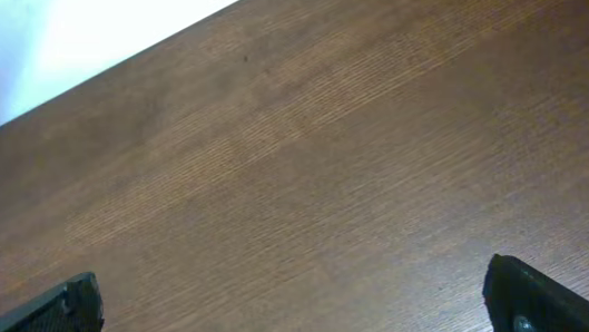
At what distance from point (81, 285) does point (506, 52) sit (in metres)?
0.37

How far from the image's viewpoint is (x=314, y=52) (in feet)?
1.10

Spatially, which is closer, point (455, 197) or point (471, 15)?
point (455, 197)

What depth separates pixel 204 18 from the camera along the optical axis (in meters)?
0.34

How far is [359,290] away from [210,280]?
0.12 m

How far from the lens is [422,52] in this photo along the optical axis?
13.06 inches

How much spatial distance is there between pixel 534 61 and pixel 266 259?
0.960ft

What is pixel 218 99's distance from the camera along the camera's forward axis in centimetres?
33.2

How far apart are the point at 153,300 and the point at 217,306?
5.7 cm

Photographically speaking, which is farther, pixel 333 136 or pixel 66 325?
pixel 333 136

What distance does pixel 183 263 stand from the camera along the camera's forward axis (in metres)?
0.31

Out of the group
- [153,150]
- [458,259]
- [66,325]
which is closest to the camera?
[66,325]

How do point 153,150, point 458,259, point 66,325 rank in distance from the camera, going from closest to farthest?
point 66,325
point 458,259
point 153,150

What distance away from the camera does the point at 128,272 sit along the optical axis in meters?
0.31

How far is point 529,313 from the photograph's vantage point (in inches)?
3.09

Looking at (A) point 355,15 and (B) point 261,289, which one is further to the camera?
(A) point 355,15

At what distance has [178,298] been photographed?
12.10 inches

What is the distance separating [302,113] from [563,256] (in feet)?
0.80

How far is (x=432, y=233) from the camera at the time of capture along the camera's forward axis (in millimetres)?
309

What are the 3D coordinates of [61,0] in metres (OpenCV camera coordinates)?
(-0.168, -0.120, 0.248)

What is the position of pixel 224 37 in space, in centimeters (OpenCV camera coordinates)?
(-6.7, -12.3, 34.1)

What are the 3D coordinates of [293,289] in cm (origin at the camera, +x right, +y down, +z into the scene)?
(-0.1, 10.3, 30.6)

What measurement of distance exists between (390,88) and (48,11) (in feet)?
0.92
